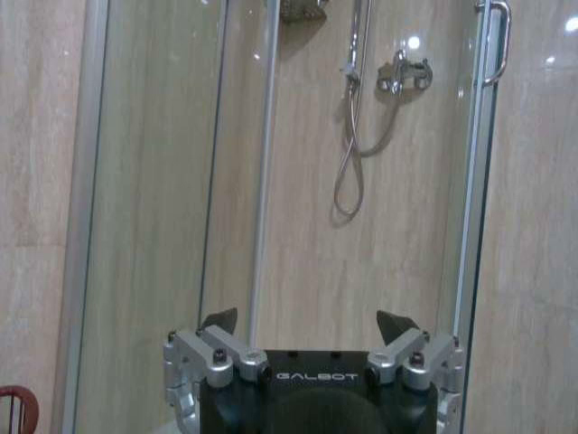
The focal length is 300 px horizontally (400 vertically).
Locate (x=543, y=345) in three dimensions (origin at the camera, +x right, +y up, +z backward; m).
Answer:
(0.725, -0.285, -0.865)

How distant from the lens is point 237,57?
1036mm

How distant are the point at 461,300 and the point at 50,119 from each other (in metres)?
0.87

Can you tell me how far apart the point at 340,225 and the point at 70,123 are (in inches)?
32.95

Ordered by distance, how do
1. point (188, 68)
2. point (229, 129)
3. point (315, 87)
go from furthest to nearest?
point (315, 87) → point (229, 129) → point (188, 68)

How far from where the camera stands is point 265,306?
4.007 ft

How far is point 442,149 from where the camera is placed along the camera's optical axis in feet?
3.32

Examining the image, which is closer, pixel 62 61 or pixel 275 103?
pixel 62 61

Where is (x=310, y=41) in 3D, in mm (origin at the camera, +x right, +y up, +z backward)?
(63, 547, -1233)

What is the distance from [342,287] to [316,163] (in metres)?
0.38

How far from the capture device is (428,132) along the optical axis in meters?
1.03

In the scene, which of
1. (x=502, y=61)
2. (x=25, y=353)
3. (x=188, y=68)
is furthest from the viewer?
(x=188, y=68)

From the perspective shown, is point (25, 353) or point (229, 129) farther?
point (229, 129)

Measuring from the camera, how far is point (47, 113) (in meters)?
0.56

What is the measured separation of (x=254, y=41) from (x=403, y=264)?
81.9 cm

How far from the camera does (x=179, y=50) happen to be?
0.79m

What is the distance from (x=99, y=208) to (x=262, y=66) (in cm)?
75.9

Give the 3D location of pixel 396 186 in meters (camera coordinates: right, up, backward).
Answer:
(0.362, 0.080, -1.061)

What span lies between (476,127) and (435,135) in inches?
15.73

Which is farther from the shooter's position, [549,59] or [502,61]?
[549,59]

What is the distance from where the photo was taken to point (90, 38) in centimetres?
61.0

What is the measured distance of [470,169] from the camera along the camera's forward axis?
63.7 cm

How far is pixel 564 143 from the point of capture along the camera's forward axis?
34.78 inches
